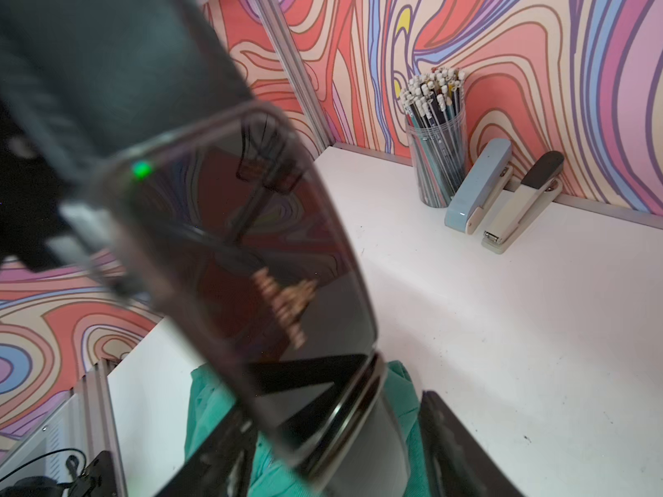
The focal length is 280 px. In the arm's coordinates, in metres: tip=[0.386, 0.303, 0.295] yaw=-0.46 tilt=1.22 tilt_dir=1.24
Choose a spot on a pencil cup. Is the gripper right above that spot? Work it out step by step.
Pencil cup: at (436, 142)
Going straight down, the gripper lands at: (432, 482)
Gap right in the image ≈ 0.092 m
Gap up in the image ≈ 0.355 m
Image right, in the arm's axes = (cos(yaw), sin(yaw)) = (cos(-0.46), sin(-0.46)) = (0.896, -0.444)
Image up, in the arm's axes = (-sin(yaw), cos(yaw)) = (0.444, 0.896)
Move = gap right × image right + gap up × image up = 0.092 × (0.896, -0.444) + 0.355 × (0.444, 0.896) = (0.240, 0.277) m
Goal = tip + move = (0.386, 0.303) + (0.240, 0.277) = (0.626, 0.580) m
Length of the move = √(0.240² + 0.277²) = 0.367 m
Lined up (within 0.02 m)? 0.367 ≥ 0.02, so no
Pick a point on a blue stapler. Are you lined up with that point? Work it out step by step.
Blue stapler: at (488, 177)
Going straight down, the gripper lands at: (432, 482)
Gap right in the image ≈ 0.160 m
Gap up in the image ≈ 0.335 m
Image right, in the arm's axes = (cos(yaw), sin(yaw)) = (cos(-0.46), sin(-0.46)) = (0.896, -0.444)
Image up, in the arm's axes = (-sin(yaw), cos(yaw)) = (0.444, 0.896)
Move = gap right × image right + gap up × image up = 0.160 × (0.896, -0.444) + 0.335 × (0.444, 0.896) = (0.292, 0.229) m
Goal = tip + move = (0.386, 0.303) + (0.292, 0.229) = (0.678, 0.532) m
Length of the move = √(0.292² + 0.229²) = 0.371 m
Lined up (within 0.02 m)? 0.371 ≥ 0.02, so no
